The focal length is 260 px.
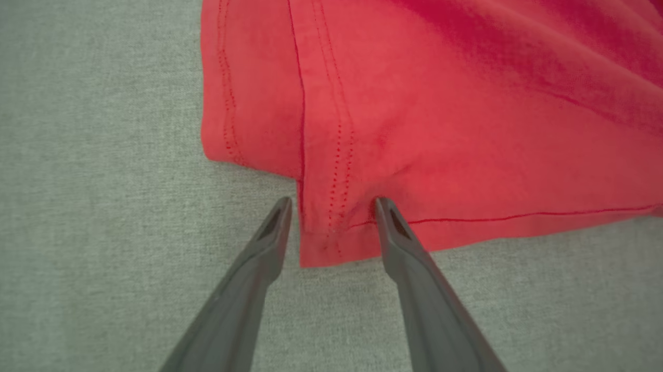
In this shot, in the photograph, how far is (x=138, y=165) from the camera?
11.0 centimetres

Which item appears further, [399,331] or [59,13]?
[59,13]

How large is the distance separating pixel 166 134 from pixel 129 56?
51mm

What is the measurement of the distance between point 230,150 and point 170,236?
0.144 feet

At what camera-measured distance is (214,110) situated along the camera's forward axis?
0.112 m

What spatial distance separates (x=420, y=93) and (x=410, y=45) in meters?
0.028

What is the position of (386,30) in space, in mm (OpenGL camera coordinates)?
(29, 82, -129)

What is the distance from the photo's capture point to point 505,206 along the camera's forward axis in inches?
4.59

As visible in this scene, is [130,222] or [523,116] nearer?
[130,222]

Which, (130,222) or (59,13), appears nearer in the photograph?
(130,222)

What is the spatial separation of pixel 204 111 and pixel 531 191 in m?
0.155

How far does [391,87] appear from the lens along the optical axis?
0.393 ft

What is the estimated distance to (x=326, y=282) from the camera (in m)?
0.106

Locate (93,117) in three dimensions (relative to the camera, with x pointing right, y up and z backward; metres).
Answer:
(-0.112, 0.032, -0.114)

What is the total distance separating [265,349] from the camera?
102 millimetres

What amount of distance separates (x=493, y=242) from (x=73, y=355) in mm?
185

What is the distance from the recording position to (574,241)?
0.384 feet

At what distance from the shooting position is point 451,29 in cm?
13.0

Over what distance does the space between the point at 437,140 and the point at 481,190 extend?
0.100ft

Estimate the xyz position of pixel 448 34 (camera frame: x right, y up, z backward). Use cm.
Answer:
(6.2, 8.1, -13.1)

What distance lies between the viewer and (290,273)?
10.6 centimetres
